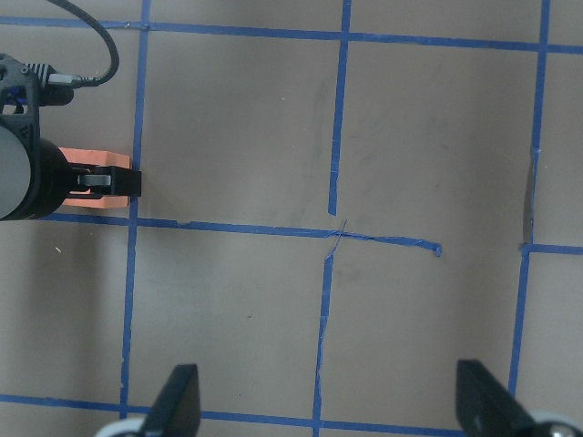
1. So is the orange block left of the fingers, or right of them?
Left.
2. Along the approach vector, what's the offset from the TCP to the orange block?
About 30.6 cm.
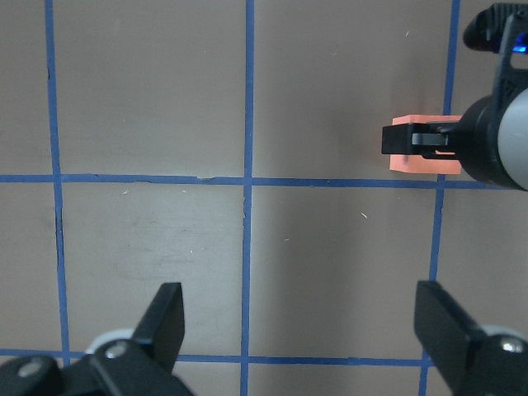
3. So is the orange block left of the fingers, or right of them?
Right.
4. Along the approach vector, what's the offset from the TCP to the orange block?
About 26.6 cm.
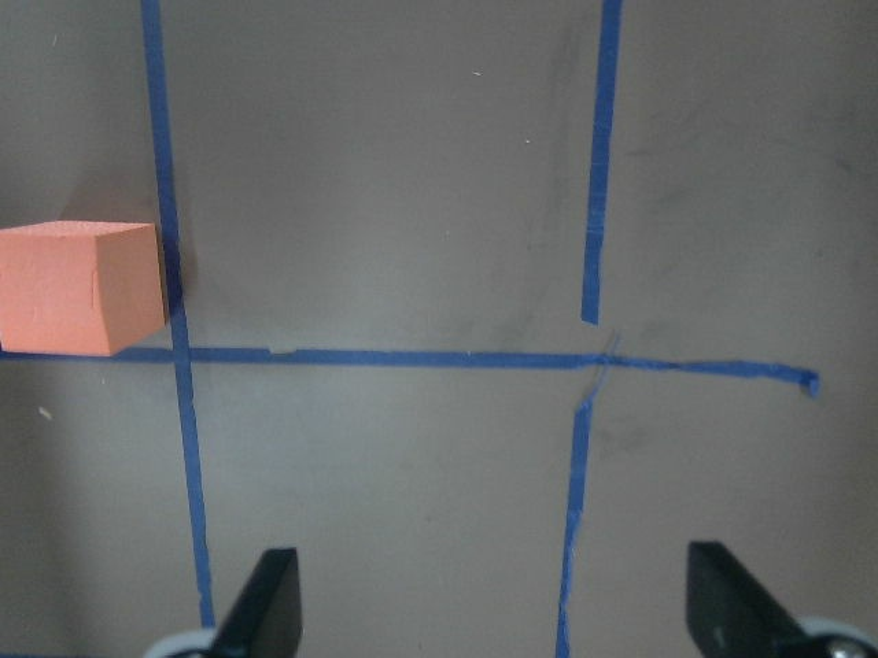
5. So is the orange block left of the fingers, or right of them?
Left.
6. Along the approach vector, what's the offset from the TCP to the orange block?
About 16.1 cm.
